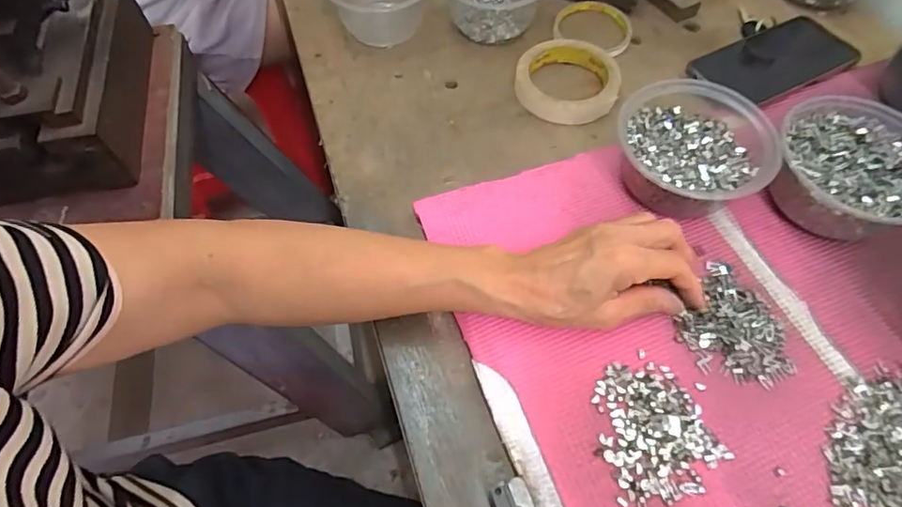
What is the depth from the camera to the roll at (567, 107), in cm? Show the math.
Edge pixels: (514, 82), (621, 82)
Real size parallel to the image plane ≈ 10.5 cm
Size in pixels = 621 − 514 = 107 px
Focal length ≈ 530 px
Distance from the camera = focal length × real size ÷ size in pixels = 530 × 10.5 ÷ 107 = 52.0 cm
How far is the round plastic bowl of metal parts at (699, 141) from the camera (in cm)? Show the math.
Edge pixels: (619, 148), (781, 148)
Real size parallel to the image plane ≈ 13.2 cm
Size in pixels = 781 − 619 = 162 px
Distance from the camera = focal length × real size ÷ size in pixels = 530 × 13.2 ÷ 162 = 43.2 cm
